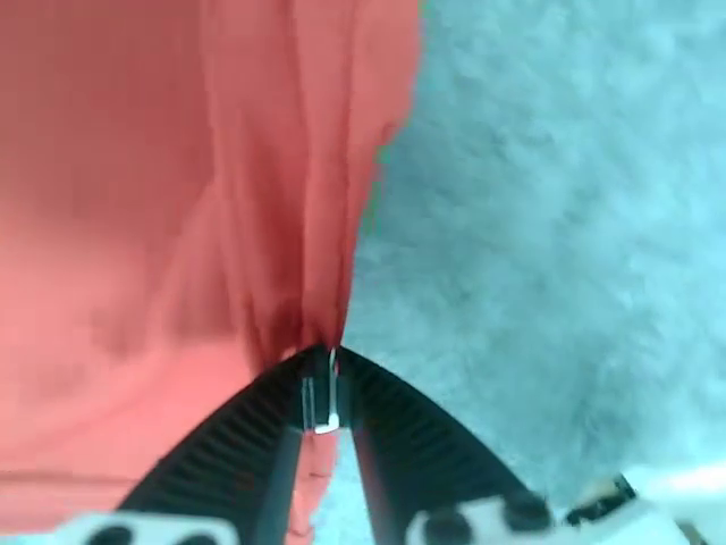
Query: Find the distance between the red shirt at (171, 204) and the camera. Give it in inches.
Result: 4.5 inches
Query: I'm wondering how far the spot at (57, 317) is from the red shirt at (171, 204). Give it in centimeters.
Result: 4.0 centimeters
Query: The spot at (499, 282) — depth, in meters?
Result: 0.147 meters
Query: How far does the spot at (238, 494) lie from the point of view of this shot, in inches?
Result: 3.3 inches
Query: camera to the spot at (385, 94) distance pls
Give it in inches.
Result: 4.3 inches
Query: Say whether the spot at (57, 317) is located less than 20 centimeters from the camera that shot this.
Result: yep
